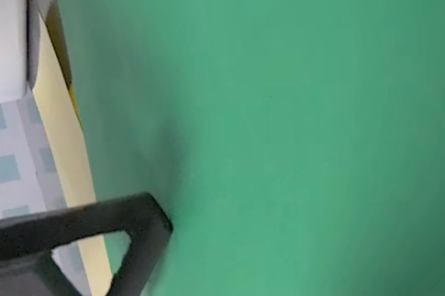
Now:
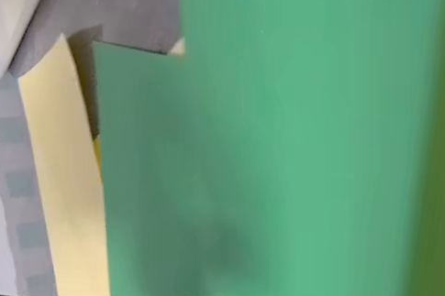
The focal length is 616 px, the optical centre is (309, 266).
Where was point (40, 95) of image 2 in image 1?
[48, 97]
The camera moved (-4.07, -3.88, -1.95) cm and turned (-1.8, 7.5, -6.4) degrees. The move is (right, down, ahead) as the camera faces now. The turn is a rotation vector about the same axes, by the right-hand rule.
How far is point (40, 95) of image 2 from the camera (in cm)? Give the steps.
In image 1: (48, 97)
Lens distortion: small, but non-square pixels can throw off triangulation
Estimated depth ≈ 41.8 cm
